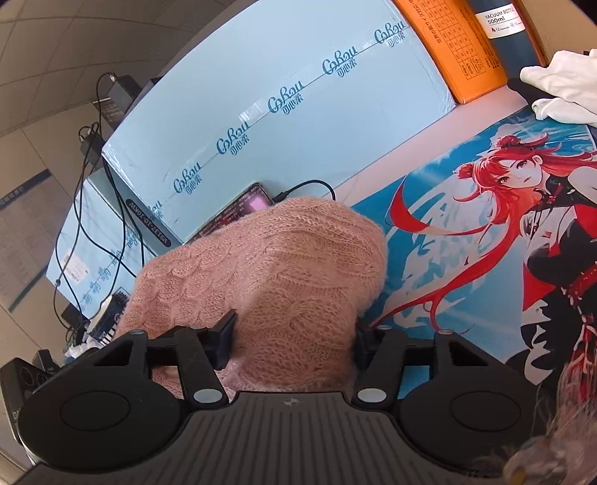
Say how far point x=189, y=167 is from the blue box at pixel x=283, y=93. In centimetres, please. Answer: 15.9
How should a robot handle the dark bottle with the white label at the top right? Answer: Grip it firmly around its body and keep it upright in case it holds liquid.
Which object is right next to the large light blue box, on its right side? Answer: An orange box
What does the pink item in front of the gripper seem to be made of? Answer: It seems to be made of knitted yarn.
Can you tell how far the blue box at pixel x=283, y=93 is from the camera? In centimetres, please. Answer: 30.9
